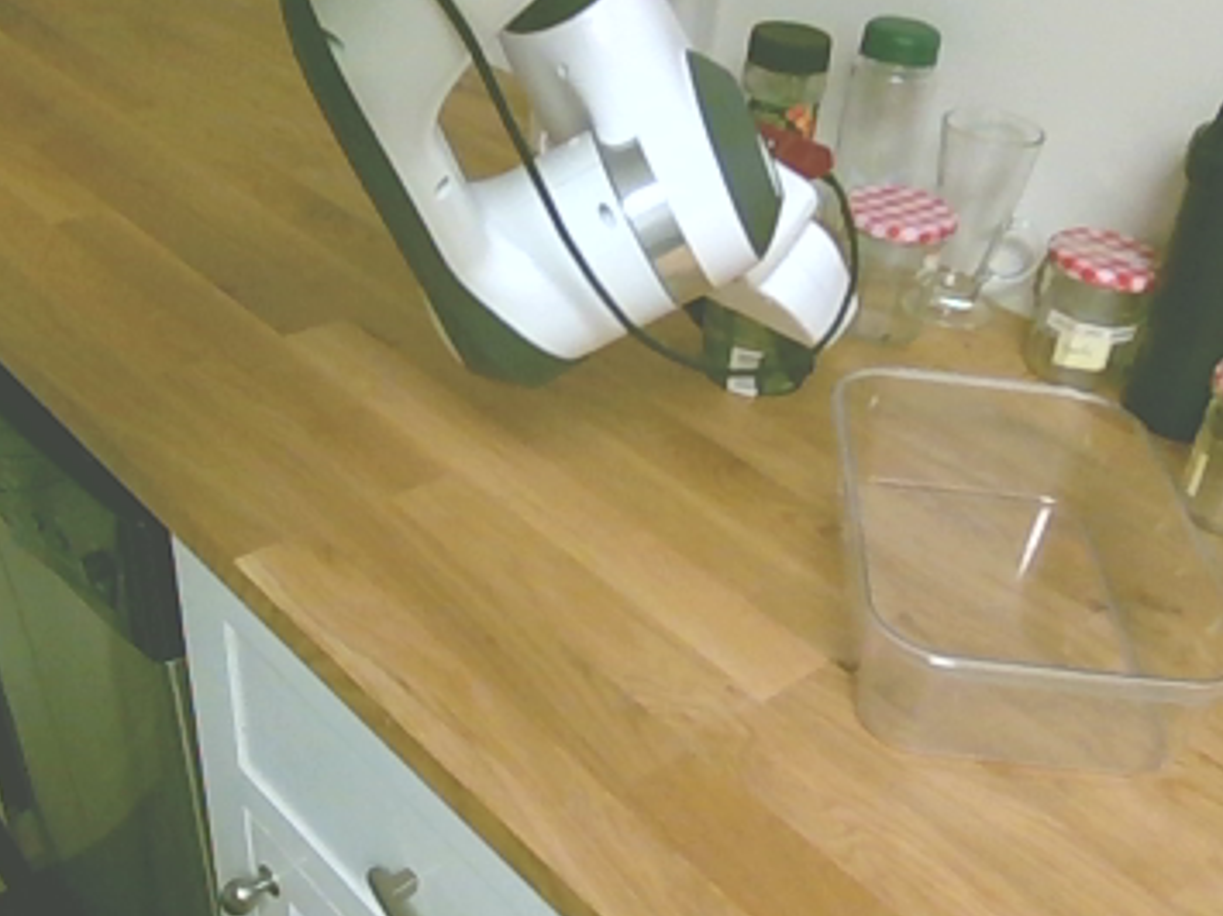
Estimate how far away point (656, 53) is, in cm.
63.9
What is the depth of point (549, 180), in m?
0.624
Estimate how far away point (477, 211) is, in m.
0.641
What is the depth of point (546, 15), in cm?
61.8
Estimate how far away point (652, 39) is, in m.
0.634
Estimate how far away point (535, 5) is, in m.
0.624
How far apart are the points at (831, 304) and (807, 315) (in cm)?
2.0
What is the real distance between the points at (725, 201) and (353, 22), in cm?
27.6
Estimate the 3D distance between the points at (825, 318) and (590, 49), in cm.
22.0
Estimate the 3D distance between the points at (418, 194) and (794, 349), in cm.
28.4
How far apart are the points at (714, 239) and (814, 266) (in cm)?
6.0
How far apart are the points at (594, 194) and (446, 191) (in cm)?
7.9
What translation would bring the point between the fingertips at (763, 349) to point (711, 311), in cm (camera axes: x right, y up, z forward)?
-3.5, 2.6, 0.2
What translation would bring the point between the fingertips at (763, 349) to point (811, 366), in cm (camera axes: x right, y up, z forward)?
2.8, -1.7, -3.9
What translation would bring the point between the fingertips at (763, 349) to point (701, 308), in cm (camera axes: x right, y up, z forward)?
-4.3, 2.7, -0.9
